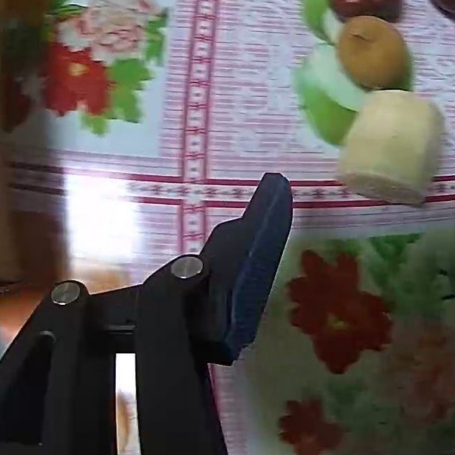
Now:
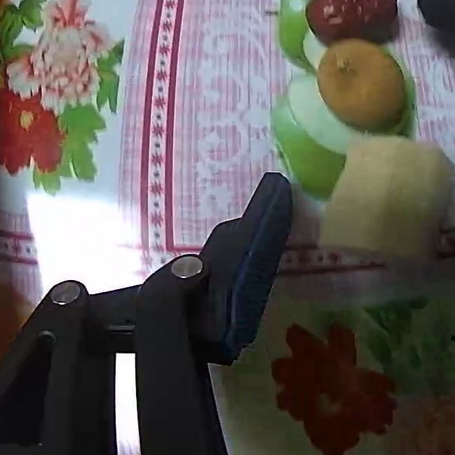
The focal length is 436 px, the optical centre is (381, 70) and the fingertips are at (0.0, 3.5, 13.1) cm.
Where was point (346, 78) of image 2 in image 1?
[361, 46]
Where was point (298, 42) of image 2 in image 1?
[318, 18]
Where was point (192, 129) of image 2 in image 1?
[228, 83]
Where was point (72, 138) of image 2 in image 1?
[120, 87]
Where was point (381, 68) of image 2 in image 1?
[389, 41]
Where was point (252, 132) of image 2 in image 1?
[278, 88]
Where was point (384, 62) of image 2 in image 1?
[391, 37]
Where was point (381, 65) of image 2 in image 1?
[389, 40]
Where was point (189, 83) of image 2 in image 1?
[226, 46]
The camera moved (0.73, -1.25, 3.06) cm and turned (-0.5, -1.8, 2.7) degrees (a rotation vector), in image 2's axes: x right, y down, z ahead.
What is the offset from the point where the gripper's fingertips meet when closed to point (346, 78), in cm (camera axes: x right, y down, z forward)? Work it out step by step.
In image 1: (361, 46)
Lens distortion: small
Corrected for the turn = (361, 46) rotated by (0.5, 1.8, -2.7) degrees = (374, 43)
Shift in y = 43 - 78 = -35 px
Pixels from centre = 43 - 70 = -27 px
Depth = (focal length * move down - pixels from centre * move ahead) / shift = (436 * (-1.25) - (-27) * 3.06) / (-35) = (-545 - (-82.62)) / (-35) = -462.38 / (-35) = 13.2 cm
Right of the camera = (x - centre x) * depth / focal length = (346 - 381) * 13.2 / 436 = -1.1 cm
Down from the camera = (y - centre y) * depth / focal length = (78 - 70) * 13.2 / 436 = 0.2 cm
From the fingertips = (right, down, depth) - fingertips = (-1.1, 0.2, 13.2) - (0.0, 3.5, 13.1) = (-1.1, -3.3, 0.1) cm
Would closing now pinch that exact spot? no
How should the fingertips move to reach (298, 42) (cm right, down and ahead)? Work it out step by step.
In image 1: (318, 18)
Lens distortion: small
Corrected for the turn = (318, 18) rotated by (0.5, 1.8, -2.7) degrees = (329, 17)
Shift in x = 329 - 298 = 31 px
Pixels from centre = 329 - 381 = -52 px
Depth = (focal length * move right - pixels from centre * move ahead) / shift = (436 * 0.73 - (-52) * 3.06) / 31 = (318.28 - (-159.12)) / 31 = 477.4 / 31 = 15.4 cm
Right of the camera = (x - centre x) * depth / focal length = (298 - 381) * 15.4 / 436 = -2.9 cm
Down from the camera = (y - centre y) * depth / focal length = (42 - 70) * 15.4 / 436 = -1.0 cm
From the fingertips = (right, down, depth) - fingertips = (-2.9, -1.0, 15.4) - (0.0, 3.5, 13.1) = (-2.9, -4.5, 2.3) cm
Would closing now pinch that exact spot? no
